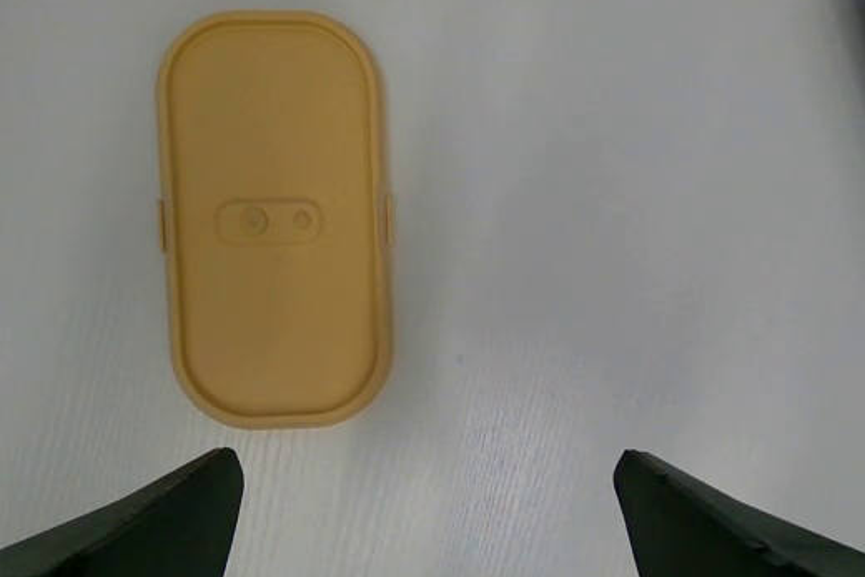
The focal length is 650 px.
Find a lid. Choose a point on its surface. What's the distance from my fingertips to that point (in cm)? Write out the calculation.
Where the fingertips would meet: pixel (433, 471), depth: about 14.9 cm
Lid: pixel (275, 190), depth: about 29.0 cm
Forward = object depth - fingertip depth = 29.0 - 14.9 = 14.1 cm
Right of the fingertips: about -7.3 cm
Down from the fingertips: about -10.7 cm
Straight-line distance = sqrt(forward^2 + right^2 + down^2) = sqrt(14.1^2 + (-7.3)^2 + (-10.7)^2) = 19.1 cm
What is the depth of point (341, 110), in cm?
29.1
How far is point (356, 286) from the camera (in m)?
0.30
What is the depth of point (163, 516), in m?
0.11
